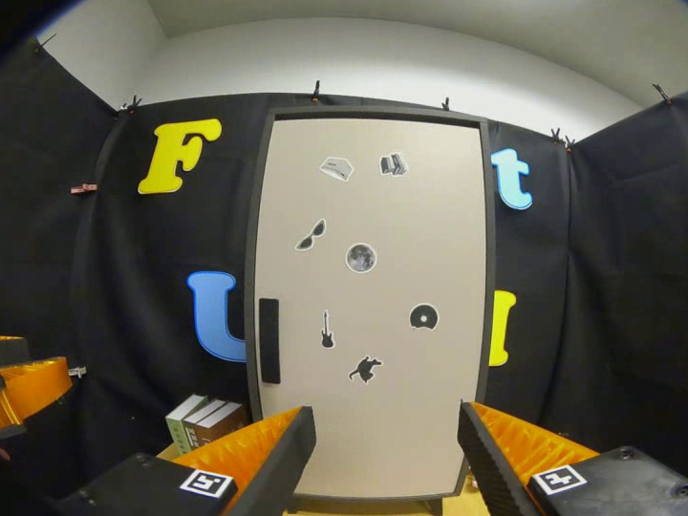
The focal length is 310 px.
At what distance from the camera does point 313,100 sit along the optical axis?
38.96 inches

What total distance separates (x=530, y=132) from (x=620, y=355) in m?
1.099

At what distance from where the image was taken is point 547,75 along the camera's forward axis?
43.46 inches

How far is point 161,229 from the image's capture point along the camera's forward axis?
88.6cm

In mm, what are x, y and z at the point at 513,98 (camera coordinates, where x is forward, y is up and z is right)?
(1082, 858, 752)

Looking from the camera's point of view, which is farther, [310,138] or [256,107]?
[256,107]

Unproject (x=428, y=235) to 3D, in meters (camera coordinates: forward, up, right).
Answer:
(0.449, 0.039, 0.127)

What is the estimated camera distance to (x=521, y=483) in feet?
0.191

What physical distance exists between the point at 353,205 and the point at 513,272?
0.809 m

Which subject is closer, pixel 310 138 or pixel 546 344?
pixel 310 138

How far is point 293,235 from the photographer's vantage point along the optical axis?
18.21 inches

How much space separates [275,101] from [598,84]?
6.386 ft

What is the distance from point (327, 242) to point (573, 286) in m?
1.066

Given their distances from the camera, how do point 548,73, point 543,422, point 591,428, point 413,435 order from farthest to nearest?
point 548,73, point 543,422, point 591,428, point 413,435

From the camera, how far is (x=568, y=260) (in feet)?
3.306

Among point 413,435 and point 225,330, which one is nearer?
point 413,435

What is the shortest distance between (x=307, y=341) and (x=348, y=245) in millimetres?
176

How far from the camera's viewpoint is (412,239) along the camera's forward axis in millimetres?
449

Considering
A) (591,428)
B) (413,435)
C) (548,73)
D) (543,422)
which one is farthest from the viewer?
(548,73)

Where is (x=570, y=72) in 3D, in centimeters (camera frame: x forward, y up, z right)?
(111.7, 130.7, 128.8)

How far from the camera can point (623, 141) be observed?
691 millimetres

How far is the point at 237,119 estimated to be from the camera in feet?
3.118

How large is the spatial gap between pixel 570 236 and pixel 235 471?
1.354 meters
